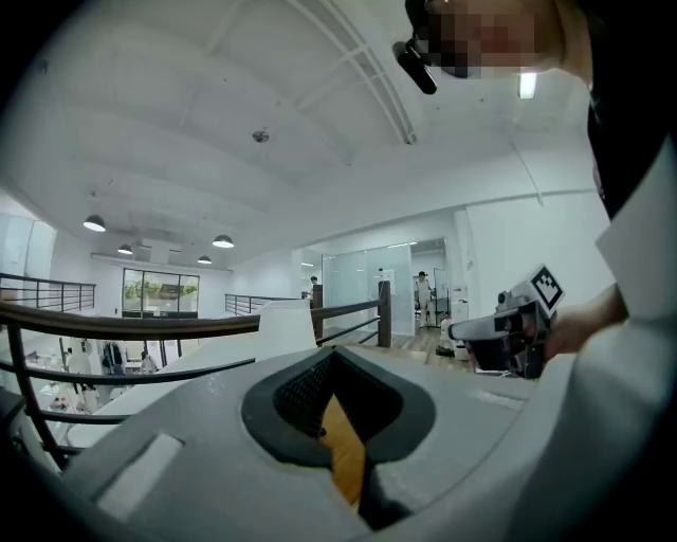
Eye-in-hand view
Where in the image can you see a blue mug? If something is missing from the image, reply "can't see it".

can't see it

Are the camera and the shade located at <282, 326> less than 0.7 metres apart? Write 1 for yes and 0 for no. If something is missing from the image, reply "can't see it".

1

Estimate the camera's range to the point at <226, 178>. Reply in plain English.

2.97 metres.

